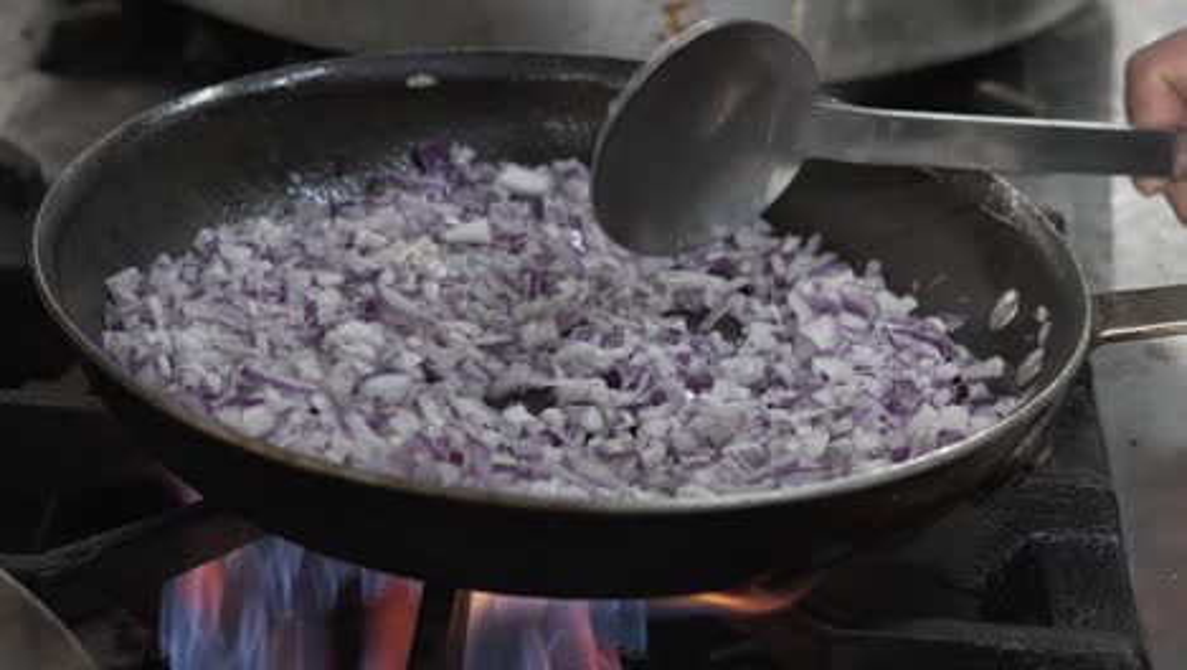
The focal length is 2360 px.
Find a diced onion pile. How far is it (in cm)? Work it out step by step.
Position in the image: (546, 343)
Edges: (112, 298), (1010, 397)
Size in the image = sqrt((1010 - 112)^2 + (397 - 298)^2) = 903 px
True size: about 24.6 cm
Distance from the camera = focal length * true size / size in the image = 2360 * 24.6 / 903 = 64.3 cm
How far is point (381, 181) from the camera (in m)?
0.712
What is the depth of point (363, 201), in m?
0.703
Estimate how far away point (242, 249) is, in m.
0.667
